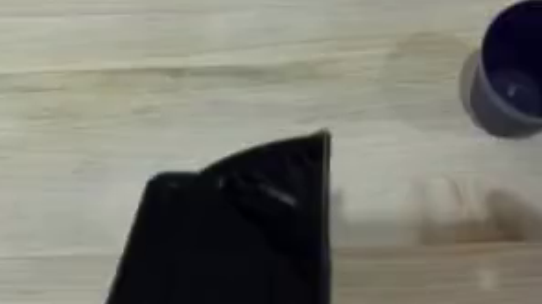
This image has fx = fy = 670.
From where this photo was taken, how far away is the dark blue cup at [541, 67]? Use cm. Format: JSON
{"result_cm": 45.8}
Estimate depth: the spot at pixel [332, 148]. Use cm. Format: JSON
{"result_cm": 49.1}
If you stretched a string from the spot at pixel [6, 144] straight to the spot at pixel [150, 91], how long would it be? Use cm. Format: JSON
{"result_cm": 11.3}
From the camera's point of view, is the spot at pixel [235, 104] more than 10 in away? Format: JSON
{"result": true}
